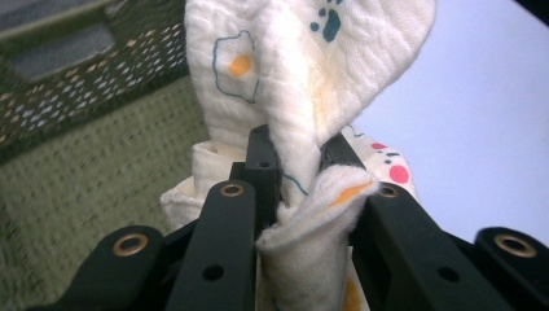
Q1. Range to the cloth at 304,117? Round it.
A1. Along the camera's viewing axis, the cloth at 304,117 is 4 inches out.

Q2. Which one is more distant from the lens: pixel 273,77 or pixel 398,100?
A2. Depth comparison of pixel 273,77 and pixel 398,100: the farther is pixel 398,100.

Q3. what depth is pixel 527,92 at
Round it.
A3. Pixel 527,92 is at a depth of 16 inches.

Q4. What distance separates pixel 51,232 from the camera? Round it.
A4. The scene depth at pixel 51,232 is 10 inches.

